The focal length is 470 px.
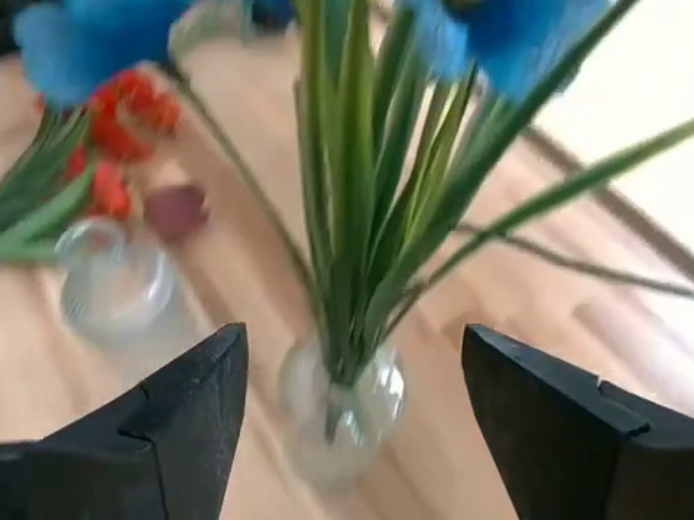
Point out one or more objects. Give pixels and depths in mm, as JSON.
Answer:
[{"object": "vase", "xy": [346, 405], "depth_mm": 179}]

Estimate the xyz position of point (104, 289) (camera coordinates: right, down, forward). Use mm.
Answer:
(-116, 14, 218)

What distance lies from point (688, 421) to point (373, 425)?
13.4 cm

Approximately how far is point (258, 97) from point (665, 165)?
15.35 inches

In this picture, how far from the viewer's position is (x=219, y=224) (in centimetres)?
37.1

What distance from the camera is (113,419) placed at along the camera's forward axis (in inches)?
2.41

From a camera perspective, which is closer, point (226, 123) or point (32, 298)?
point (32, 298)

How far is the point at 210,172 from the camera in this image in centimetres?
39.8

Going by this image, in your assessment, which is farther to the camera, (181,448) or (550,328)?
(550,328)

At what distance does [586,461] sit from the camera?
0.067 metres

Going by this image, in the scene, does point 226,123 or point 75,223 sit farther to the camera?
point 226,123

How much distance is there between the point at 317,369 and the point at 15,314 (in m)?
0.259

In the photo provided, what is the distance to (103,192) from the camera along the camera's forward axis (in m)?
0.324

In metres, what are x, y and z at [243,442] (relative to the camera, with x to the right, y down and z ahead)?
(-0.064, 0.113, 0.287)

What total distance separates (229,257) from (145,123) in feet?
0.547

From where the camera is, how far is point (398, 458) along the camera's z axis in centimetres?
29.3

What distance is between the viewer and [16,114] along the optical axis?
1.359 ft

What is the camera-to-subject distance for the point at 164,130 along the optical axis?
0.418 m
